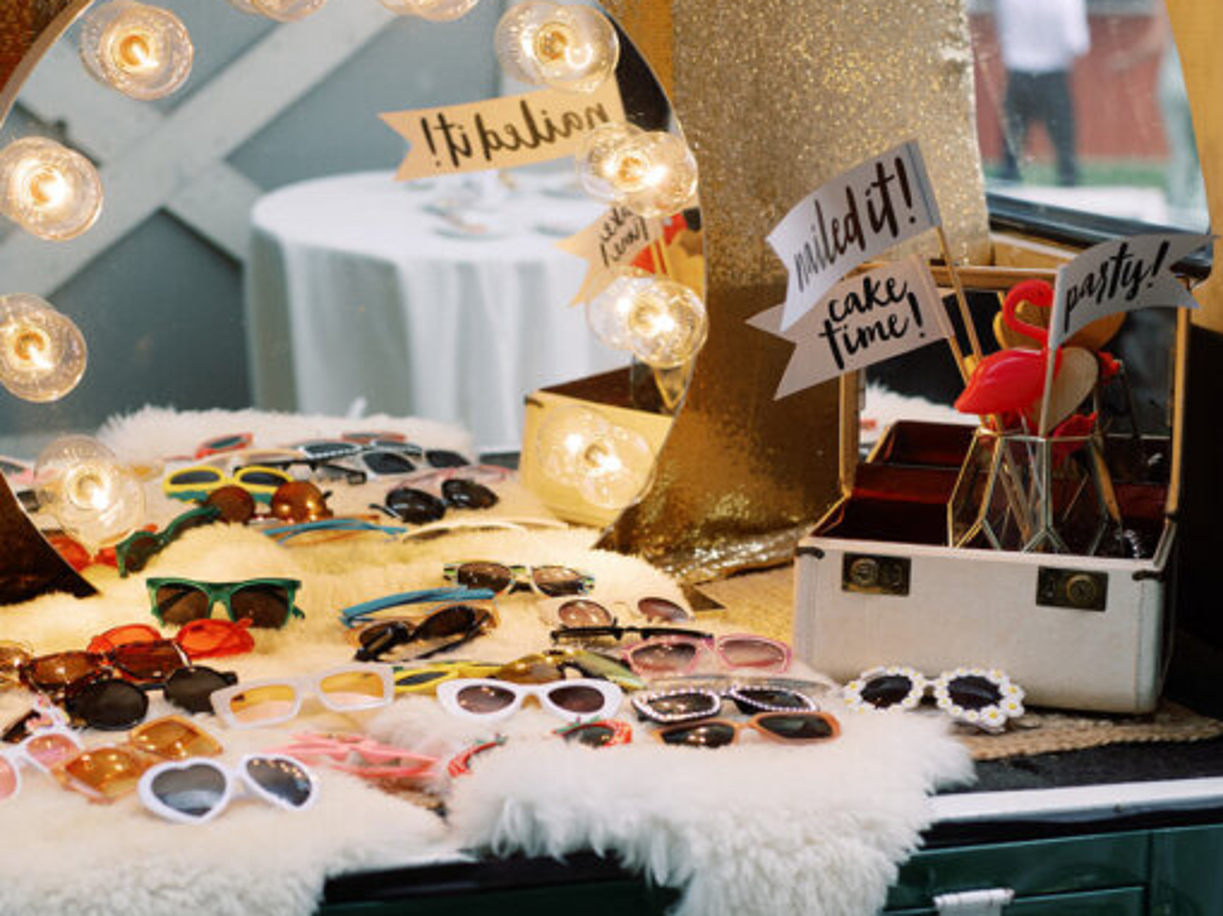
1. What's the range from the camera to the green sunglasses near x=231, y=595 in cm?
221
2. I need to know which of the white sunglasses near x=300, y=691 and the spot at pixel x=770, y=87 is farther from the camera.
spot at pixel x=770, y=87
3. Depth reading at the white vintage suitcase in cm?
204
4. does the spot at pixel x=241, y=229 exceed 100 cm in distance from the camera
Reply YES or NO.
YES.
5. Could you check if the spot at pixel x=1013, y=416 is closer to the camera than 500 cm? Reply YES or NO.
YES.
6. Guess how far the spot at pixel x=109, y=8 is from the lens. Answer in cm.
218
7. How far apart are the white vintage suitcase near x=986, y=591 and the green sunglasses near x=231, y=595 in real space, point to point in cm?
66
